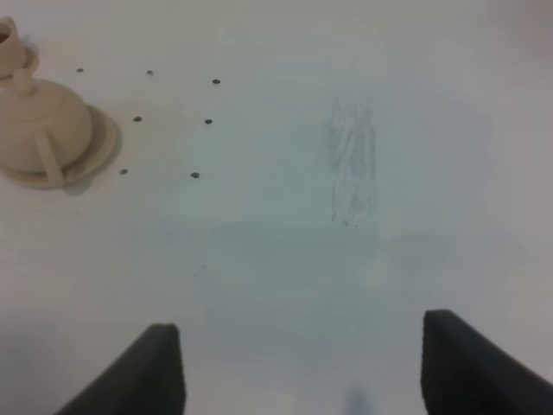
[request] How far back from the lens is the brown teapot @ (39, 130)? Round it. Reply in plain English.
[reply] The brown teapot @ (39, 130) appears at a camera distance of 0.43m.
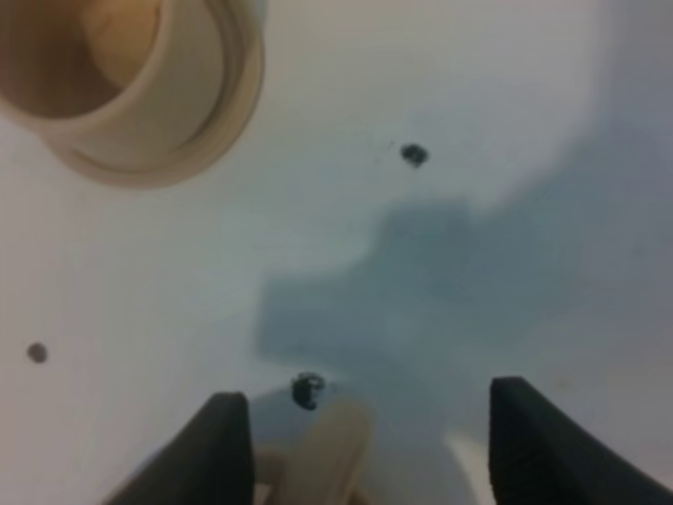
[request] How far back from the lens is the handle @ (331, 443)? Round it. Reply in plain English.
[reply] The handle @ (331, 443) appears at a camera distance of 0.17m.
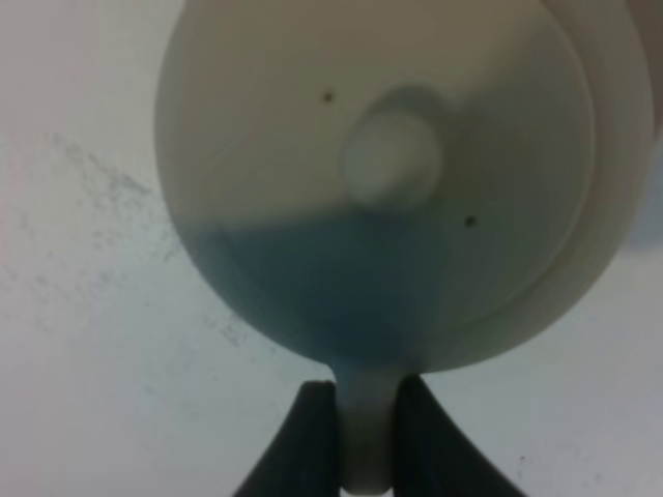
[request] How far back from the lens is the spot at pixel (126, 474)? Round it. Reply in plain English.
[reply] The spot at pixel (126, 474) appears at a camera distance of 0.20m.
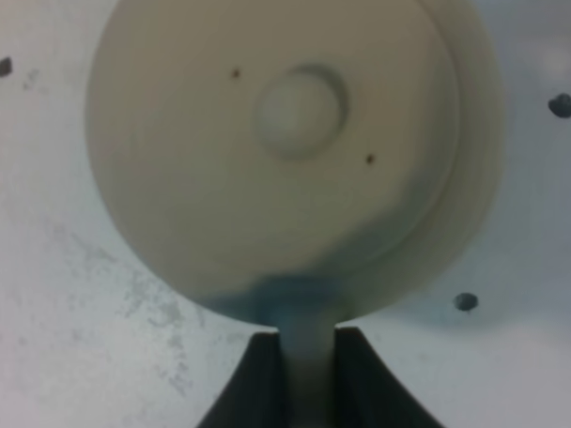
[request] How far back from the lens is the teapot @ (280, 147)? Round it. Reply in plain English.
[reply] The teapot @ (280, 147) appears at a camera distance of 0.17m.
